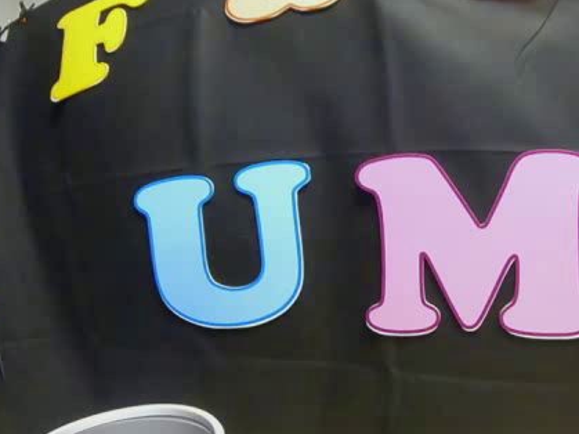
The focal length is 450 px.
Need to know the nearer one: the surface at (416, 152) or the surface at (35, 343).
The surface at (416, 152)
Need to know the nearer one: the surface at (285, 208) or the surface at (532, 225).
The surface at (532, 225)
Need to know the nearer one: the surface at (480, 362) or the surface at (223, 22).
The surface at (480, 362)
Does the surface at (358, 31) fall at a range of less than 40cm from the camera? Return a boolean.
False
